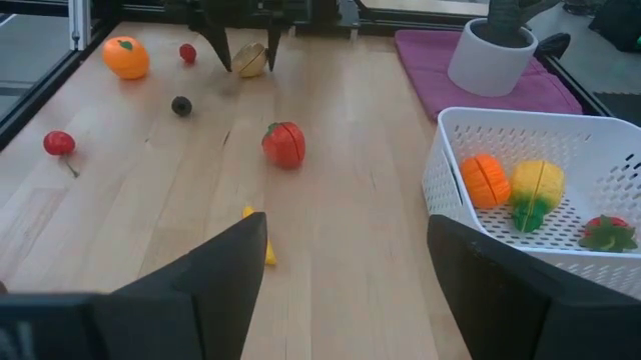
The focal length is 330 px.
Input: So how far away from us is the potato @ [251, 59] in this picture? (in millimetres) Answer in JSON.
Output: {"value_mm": 446}
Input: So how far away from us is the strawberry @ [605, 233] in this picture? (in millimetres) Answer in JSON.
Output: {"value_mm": 296}
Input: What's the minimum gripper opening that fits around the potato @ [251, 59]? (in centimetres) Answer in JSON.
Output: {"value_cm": 4.5}
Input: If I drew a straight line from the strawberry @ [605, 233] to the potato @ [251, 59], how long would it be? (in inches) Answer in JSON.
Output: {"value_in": 17.4}
